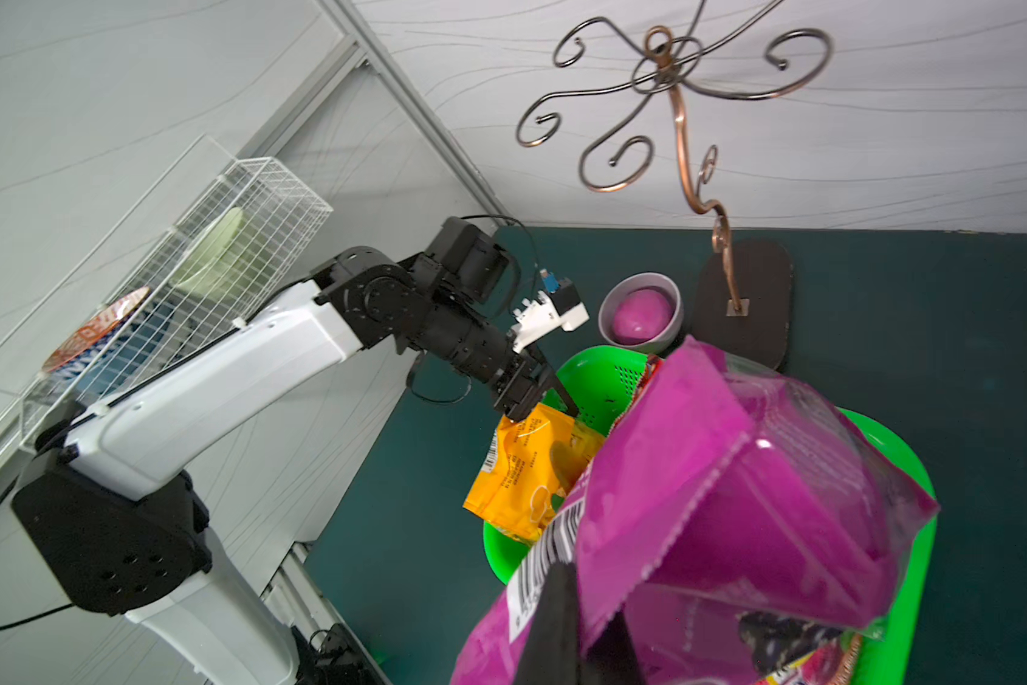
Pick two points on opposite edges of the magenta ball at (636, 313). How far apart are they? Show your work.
Real size ≈ 6.7 cm
Opposite edges: (623, 300), (657, 334)
Size in the image = sqrt((657 - 623)^2 + (334 - 300)^2) = 48 px
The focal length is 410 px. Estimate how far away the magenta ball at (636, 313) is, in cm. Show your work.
Distance from the camera = focal length * real size / size in the image = 410 * 6.7 / 48 = 57.2 cm
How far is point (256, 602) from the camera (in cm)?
39.0
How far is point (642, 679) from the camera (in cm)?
6.2
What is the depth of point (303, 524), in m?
0.753
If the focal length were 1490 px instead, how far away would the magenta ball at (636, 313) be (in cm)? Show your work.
Distance from the camera = focal length * real size / size in the image = 1490 * 6.7 / 48 = 208.0 cm
